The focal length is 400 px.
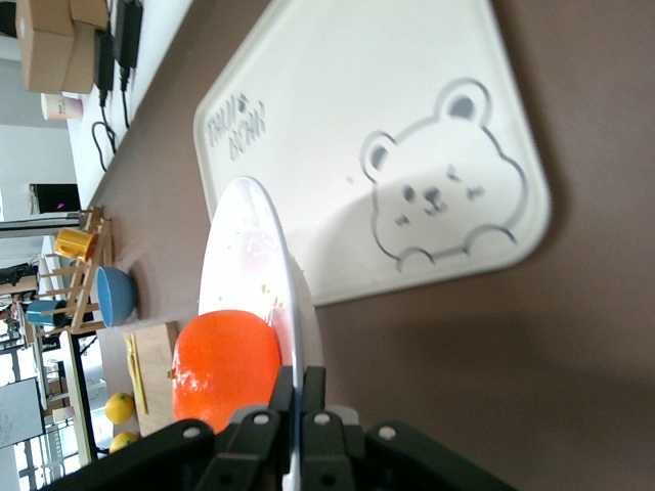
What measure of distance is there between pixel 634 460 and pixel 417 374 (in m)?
0.13

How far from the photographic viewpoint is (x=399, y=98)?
10.57 inches

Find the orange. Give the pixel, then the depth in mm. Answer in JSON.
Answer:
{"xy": [224, 363], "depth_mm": 193}

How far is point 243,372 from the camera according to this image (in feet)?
0.63

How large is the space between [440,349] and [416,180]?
0.376 ft

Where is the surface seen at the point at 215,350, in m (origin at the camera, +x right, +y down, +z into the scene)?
(-0.057, 0.052, 0.198)

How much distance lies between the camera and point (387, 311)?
29.9 centimetres

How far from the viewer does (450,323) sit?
0.848 feet

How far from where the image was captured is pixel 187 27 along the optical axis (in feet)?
1.72

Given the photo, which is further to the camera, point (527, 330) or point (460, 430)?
point (460, 430)

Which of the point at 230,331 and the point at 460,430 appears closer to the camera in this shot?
the point at 230,331

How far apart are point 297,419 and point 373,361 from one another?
185 millimetres

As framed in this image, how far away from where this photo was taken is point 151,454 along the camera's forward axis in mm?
100

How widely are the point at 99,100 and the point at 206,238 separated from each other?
0.59m

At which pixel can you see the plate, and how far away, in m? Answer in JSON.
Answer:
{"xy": [246, 256], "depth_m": 0.245}

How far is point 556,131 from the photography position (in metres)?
0.20

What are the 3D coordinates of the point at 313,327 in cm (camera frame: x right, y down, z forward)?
(-0.7, 3.5, 17.4)

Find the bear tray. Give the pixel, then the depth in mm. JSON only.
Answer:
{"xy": [339, 133], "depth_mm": 317}

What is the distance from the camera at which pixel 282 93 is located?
36.9cm

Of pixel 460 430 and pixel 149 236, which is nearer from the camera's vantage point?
pixel 460 430
